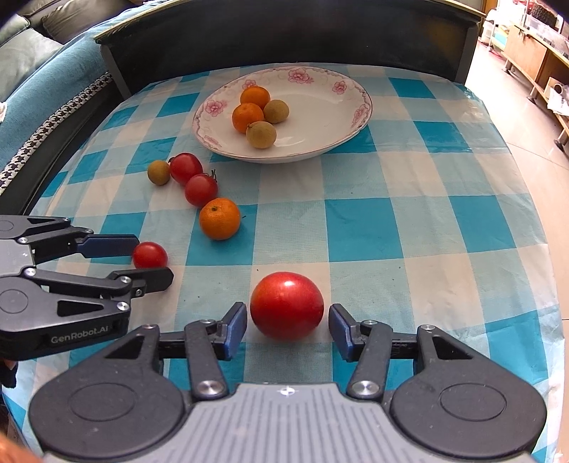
Query: The white plate seen at (330, 107) is fixed in place. Closer to the camera or farther from it: which way does the large tomato seen at (287, 304) have to go to reach it?
A) farther
B) closer
Result: A
Query: Measured from the white plate seen at (330, 107), is the large tomato seen at (287, 304) up or down in the camera frame?
A) down
B) up
Result: A
Query: Does the large tomato seen at (287, 304) measure wider than 2.2 inches?
A) No
B) Yes
Result: A
